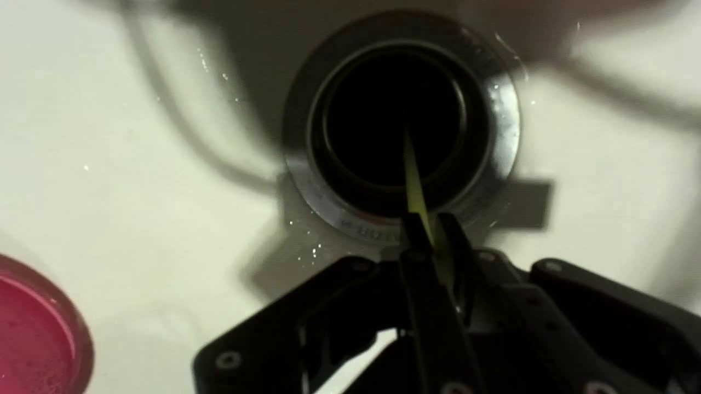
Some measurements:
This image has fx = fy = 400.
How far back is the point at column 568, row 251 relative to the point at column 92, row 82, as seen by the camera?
30 mm

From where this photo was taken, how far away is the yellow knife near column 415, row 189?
184 mm

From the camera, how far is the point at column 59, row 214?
201 mm

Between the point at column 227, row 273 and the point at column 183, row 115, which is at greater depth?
The point at column 227, row 273

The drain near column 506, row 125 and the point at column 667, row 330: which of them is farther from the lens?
The drain near column 506, row 125

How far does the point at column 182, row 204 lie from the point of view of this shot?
202 mm

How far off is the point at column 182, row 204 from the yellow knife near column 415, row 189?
116 mm

